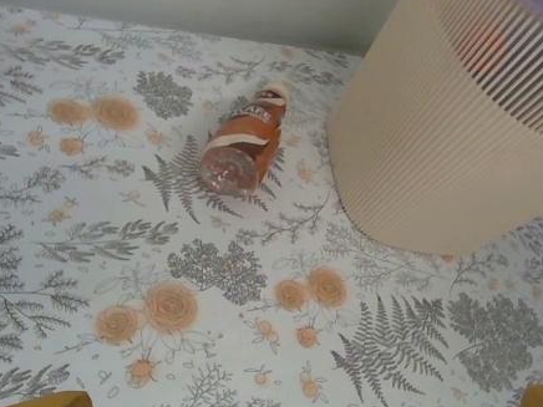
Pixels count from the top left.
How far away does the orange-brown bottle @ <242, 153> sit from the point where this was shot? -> 413 mm
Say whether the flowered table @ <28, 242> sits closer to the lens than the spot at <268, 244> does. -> yes
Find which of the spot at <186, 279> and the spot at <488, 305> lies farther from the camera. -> the spot at <488, 305>
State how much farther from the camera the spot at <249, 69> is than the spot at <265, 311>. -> 175 mm
